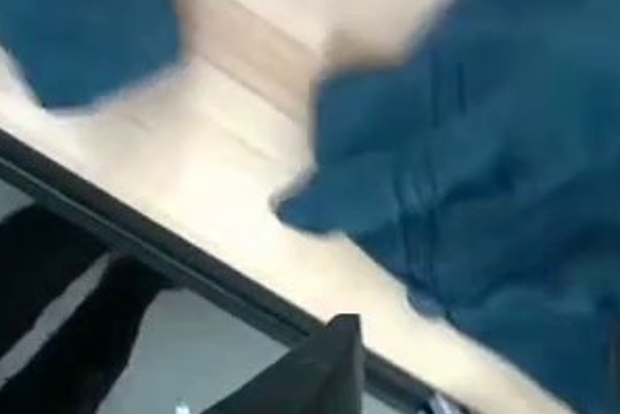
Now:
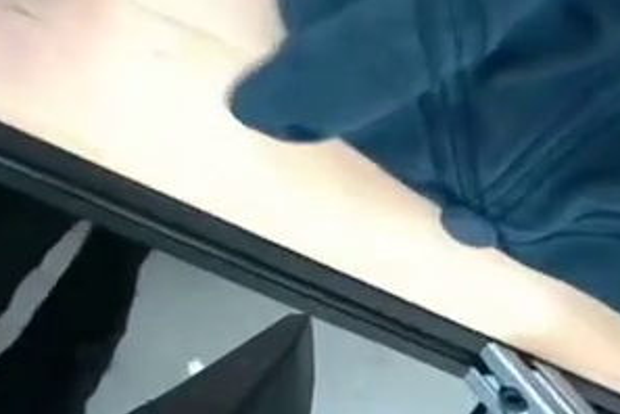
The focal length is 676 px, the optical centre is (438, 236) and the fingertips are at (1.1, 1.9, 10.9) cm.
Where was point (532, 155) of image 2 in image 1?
[471, 260]
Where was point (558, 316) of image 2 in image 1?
[488, 378]
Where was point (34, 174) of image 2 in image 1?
[110, 226]
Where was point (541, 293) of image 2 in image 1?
[476, 358]
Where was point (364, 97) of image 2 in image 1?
[362, 211]
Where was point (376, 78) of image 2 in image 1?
[371, 201]
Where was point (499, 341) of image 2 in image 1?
[443, 394]
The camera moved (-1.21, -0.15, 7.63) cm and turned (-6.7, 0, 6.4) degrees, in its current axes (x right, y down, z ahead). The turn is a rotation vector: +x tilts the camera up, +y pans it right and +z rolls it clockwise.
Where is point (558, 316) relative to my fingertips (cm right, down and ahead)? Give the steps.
Match in image 1: (488, 378)
Lens distortion: small
With the camera's turn undone = (488, 378) rotated by (6.7, 0, -6.4) degrees = (498, 291)
Parallax in x = 498 − 558 = -60 px
Pixels from centre = 498 − 438 = 60 px
Depth = (focal length × move right − pixels from centre × move ahead) ÷ parallax = (676 × (-1.21) − 60 × 7.63) ÷ (-60) = (-817.96 − 457.8) ÷ (-60) = -1275.76 ÷ (-60) = 21.3 cm
Right of the camera = (x − centre x) × depth ÷ focal length = (558 − 438) × 21.3 ÷ 676 = 3.8 cm
Down from the camera = (y − centre y) × depth ÷ focal length = (316 − 236) × 21.3 ÷ 676 = 2.5 cm
From the fingertips = (right, down, depth) − fingertips = (3.8, 2.5, 21.3) − (1.1, 1.9, 10.9) = (2.7, 0.6, 10.4) cm
Between the fingers? no
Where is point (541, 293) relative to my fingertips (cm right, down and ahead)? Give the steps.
Match in image 1: (476, 358)
Lens distortion: small
With the camera's turn undone = (476, 358) rotated by (6.7, 0, -6.4) degrees = (484, 273)
Parallax in x = 484 − 541 = -57 px
Pixels from centre = 484 − 438 = 46 px
Depth = (focal length × move right − pixels from centre × move ahead) ÷ parallax = (676 × (-1.21) − 46 × 7.63) ÷ (-57) = (-817.96 − 350.98) ÷ (-57) = -1168.94 ÷ (-57) = 20.5 cm
Right of the camera = (x − centre x) × depth ÷ focal length = (541 − 438) × 20.5 ÷ 676 = 3.1 cm
Down from the camera = (y − centre y) × depth ÷ focal length = (293 − 236) × 20.5 ÷ 676 = 1.7 cm
From the fingertips = (right, down, depth) − fingertips = (3.1, 1.7, 20.5) − (1.1, 1.9, 10.9) = (2.0, -0.2, 9.6) cm
Between the fingers? no
